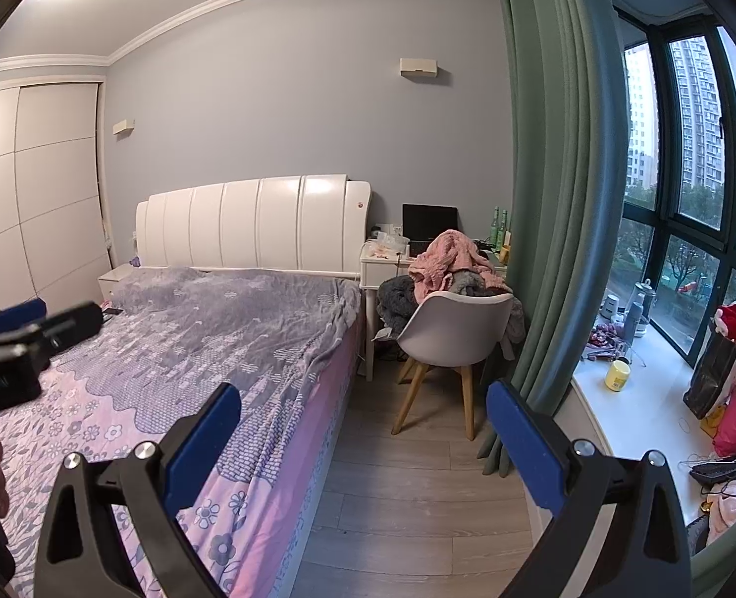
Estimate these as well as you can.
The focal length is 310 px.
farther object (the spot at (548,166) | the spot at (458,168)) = spot at (458,168)
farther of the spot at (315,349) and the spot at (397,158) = spot at (397,158)
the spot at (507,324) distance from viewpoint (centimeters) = 108.9
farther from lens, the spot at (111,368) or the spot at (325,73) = spot at (325,73)
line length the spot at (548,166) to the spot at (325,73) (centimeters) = 129.8
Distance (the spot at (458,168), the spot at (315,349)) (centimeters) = 123.1
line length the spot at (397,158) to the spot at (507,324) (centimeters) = 105.9
